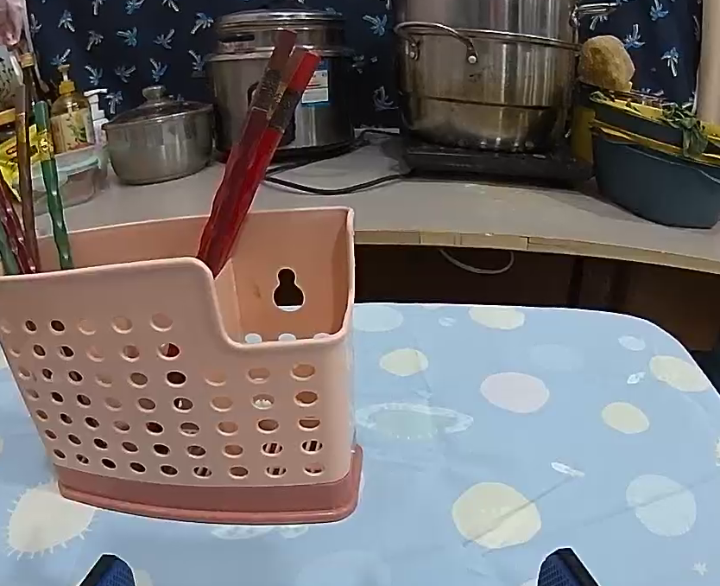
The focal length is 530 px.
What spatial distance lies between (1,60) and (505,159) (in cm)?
106.7

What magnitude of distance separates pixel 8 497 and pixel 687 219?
0.80 metres

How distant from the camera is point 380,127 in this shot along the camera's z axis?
3.714ft

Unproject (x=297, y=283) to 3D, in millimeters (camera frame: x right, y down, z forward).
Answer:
(-31, -5, 267)

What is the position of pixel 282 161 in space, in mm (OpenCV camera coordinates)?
(-121, -217, 848)

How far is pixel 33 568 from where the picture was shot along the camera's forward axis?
22.0 cm

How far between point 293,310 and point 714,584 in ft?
0.87

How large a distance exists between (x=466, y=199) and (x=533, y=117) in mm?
190

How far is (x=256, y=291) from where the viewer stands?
27.0cm

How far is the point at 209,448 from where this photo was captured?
24.1 cm

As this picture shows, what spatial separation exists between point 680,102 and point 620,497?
931mm

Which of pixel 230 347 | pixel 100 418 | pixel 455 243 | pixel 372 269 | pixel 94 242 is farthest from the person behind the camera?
pixel 372 269

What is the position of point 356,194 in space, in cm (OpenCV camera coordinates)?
(-0.3, -12.8, 68.2)

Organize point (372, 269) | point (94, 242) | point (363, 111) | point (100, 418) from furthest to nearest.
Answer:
1. point (363, 111)
2. point (372, 269)
3. point (94, 242)
4. point (100, 418)

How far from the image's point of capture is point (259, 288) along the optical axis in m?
0.27

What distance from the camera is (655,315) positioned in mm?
697

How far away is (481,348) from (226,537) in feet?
0.79

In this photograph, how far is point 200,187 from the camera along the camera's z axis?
2.477ft

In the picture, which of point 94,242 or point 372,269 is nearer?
point 94,242

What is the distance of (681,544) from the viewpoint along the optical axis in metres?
0.23

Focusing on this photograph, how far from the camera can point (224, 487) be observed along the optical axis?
9.90 inches

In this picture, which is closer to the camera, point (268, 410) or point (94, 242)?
point (268, 410)

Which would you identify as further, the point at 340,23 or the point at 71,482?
the point at 340,23
